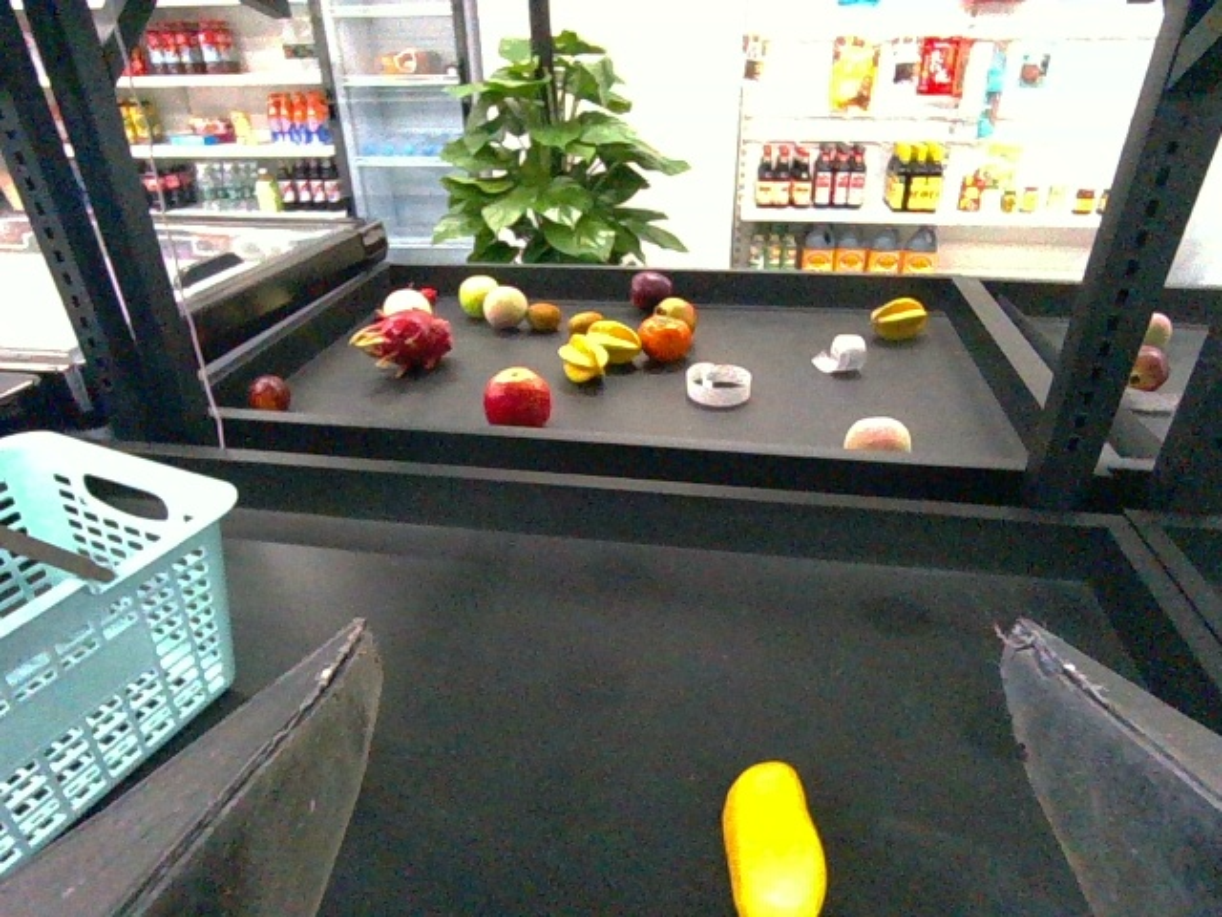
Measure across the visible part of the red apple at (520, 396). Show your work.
Actual size ~ 9.4 cm
Opposite edges: (484, 395), (550, 398)
Size in the image = sqrt((550 - 484)**2 + (398 - 395)**2) = 66 px
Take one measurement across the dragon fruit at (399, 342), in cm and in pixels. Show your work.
Actual size ~ 15.2 cm
Opposite edges: (358, 345), (451, 340)
Size in the image = sqrt((451 - 358)**2 + (345 - 340)**2) = 93 px
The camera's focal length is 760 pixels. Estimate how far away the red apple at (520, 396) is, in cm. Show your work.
Depth = focal length * actual size / size in the image = 760 * 9.4 / 66 = 108.2 cm
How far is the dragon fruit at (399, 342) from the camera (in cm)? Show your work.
Depth = focal length * actual size / size in the image = 760 * 15.2 / 93 = 124.2 cm
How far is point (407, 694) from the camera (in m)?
0.663
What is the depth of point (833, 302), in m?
1.509
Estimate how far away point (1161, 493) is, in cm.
81.1
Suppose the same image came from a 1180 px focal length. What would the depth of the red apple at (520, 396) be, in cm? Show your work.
Depth = focal length * actual size / size in the image = 1180 * 9.4 / 66 = 168.1 cm
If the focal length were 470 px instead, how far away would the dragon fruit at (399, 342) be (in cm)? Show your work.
Depth = focal length * actual size / size in the image = 470 * 15.2 / 93 = 76.8 cm
